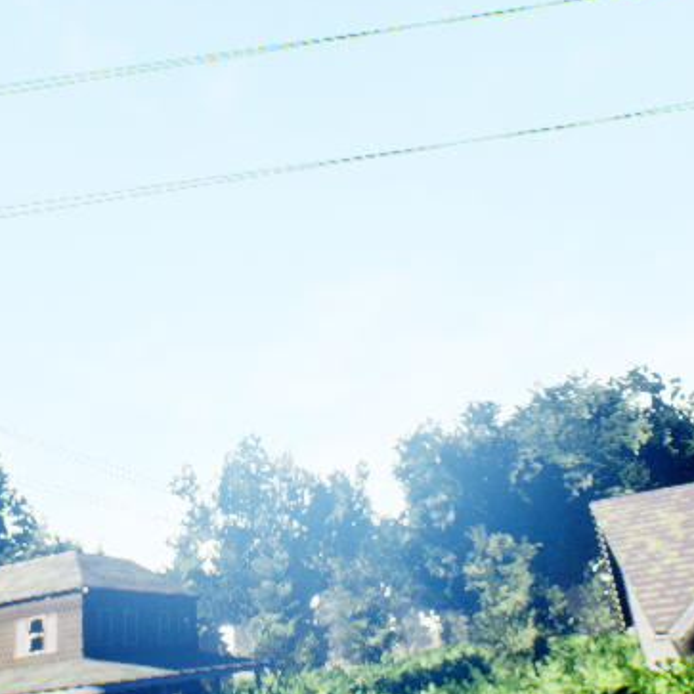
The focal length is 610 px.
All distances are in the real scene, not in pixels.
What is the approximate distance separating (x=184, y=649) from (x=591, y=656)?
3001 cm

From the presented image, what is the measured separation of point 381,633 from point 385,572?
577 inches

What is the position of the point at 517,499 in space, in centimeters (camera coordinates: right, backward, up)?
(1532, -5957, -1464)

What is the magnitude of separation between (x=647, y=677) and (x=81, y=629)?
23.9 meters

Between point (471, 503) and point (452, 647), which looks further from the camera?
point (471, 503)

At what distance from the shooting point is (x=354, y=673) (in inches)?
861

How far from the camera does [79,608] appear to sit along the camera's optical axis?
25423 millimetres

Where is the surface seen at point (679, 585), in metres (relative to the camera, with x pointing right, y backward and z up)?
(9.34, -18.92, -6.99)

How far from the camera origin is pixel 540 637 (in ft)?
100

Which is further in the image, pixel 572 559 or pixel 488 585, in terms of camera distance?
pixel 572 559

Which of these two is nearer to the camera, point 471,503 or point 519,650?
point 519,650

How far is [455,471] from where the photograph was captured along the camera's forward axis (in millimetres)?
56969

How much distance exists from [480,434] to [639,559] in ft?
148

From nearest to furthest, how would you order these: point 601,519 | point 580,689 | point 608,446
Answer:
1. point 580,689
2. point 601,519
3. point 608,446

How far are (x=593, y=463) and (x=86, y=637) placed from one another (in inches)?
2006

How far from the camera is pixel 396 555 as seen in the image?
182ft

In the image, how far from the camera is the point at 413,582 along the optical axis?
2388 inches

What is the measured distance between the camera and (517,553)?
32.1 meters

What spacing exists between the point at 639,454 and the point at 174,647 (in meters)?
52.3

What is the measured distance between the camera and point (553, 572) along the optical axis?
2927 inches

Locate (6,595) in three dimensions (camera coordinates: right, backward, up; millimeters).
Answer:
(-16455, -26858, -12100)

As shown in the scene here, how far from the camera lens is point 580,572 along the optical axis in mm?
69549

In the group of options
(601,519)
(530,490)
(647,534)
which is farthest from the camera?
(530,490)
